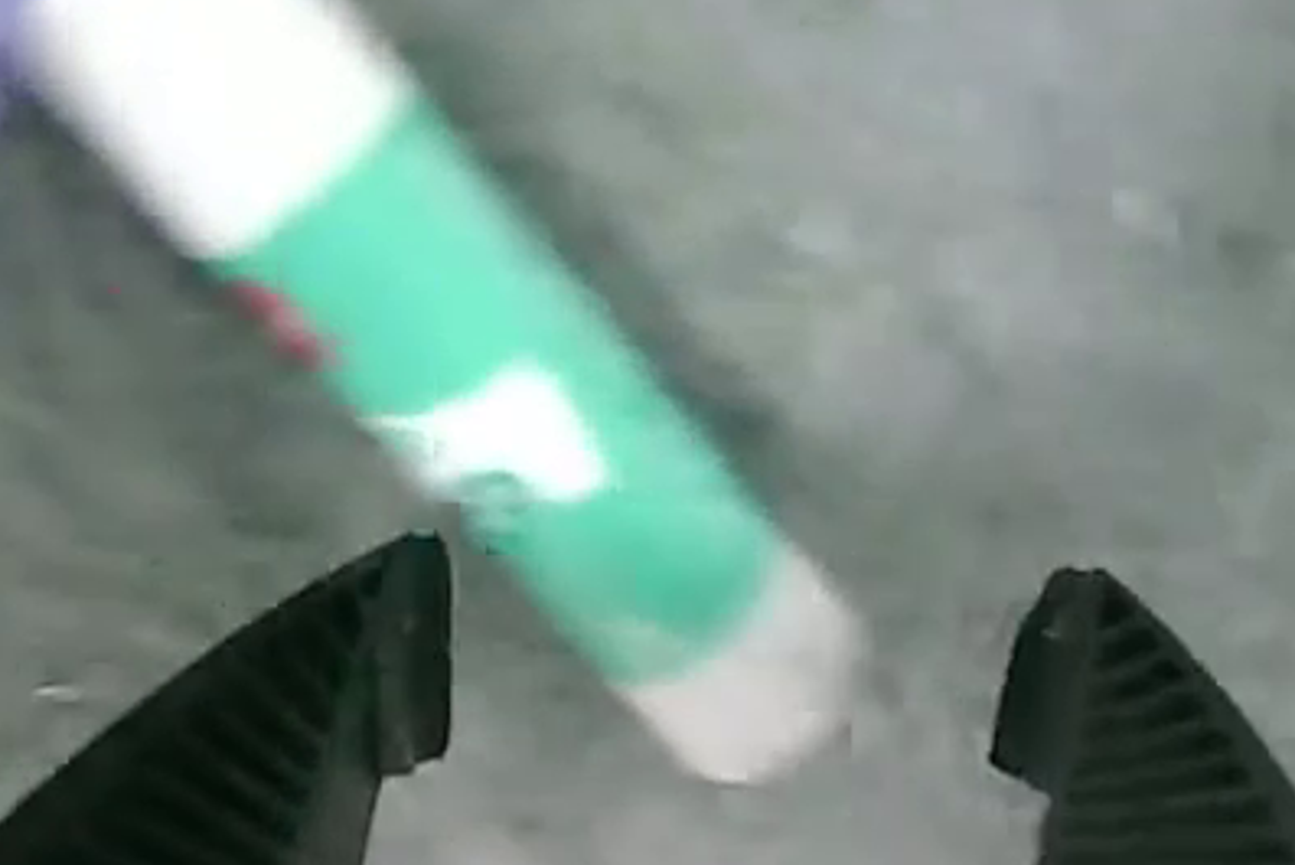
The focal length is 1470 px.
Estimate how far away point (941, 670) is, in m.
0.144
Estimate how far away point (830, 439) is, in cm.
13.4
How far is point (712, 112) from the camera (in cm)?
12.2
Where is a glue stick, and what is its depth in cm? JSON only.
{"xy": [441, 331], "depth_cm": 10.9}
